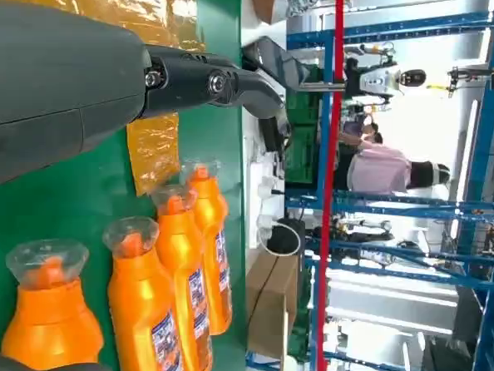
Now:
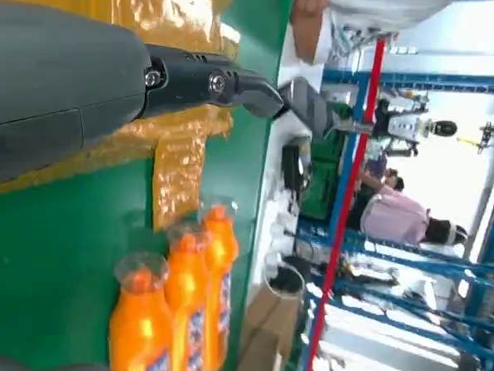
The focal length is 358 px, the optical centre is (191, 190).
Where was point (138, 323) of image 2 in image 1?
[135, 285]
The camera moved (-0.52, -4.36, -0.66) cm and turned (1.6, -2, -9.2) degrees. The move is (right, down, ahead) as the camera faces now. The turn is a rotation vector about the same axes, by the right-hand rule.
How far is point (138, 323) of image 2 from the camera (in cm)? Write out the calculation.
In image 1: (135, 285)
Lens distortion: small
With the camera's turn undone = (135, 285) rotated by (-1.6, 2, 9.2) degrees = (132, 286)
Disparity in y = 286 - 323 = -37 px
Pixels from centre = 286 - 190 = 96 px
Depth = (focal length * move down - pixels from centre * move ahead) / disparity = (358 * (-4.36) - 96 * (-0.66)) / (-37) = (-1560.88 - (-63.36)) / (-37) = -1497.52 / (-37) = 40.5 cm
